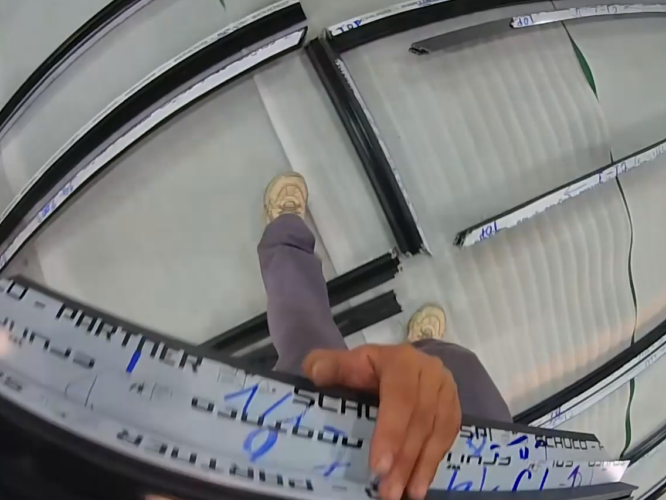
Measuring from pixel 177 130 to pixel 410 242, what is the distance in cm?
77.9

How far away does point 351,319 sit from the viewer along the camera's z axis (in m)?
1.099

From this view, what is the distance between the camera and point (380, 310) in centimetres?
108.9

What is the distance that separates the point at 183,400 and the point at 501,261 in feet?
3.526

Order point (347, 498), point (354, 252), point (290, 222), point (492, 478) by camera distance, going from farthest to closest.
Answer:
1. point (354, 252)
2. point (290, 222)
3. point (492, 478)
4. point (347, 498)

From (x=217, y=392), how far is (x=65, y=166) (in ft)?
4.032

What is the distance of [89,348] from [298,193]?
79.8 centimetres

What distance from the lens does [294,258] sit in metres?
0.868

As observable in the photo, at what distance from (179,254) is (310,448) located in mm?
985

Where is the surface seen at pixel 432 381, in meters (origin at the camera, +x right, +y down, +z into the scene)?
(0.071, 0.093, 0.239)

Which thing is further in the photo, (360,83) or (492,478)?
(360,83)

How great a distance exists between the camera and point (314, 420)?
231 millimetres

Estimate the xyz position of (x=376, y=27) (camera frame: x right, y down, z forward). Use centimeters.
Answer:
(12.1, -66.1, 91.5)

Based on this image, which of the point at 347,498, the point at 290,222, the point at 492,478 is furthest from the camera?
the point at 290,222

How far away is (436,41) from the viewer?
922 mm

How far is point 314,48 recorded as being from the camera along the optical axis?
37.24 inches

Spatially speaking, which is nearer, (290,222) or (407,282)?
(290,222)

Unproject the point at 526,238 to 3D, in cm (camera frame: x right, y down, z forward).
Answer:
(61.6, -4.9, 103.9)

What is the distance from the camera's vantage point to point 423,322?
1.083 meters

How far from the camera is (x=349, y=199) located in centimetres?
103.7

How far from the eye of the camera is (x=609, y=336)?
1.126 meters

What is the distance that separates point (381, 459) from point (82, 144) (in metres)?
1.261

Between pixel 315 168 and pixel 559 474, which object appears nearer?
pixel 559 474
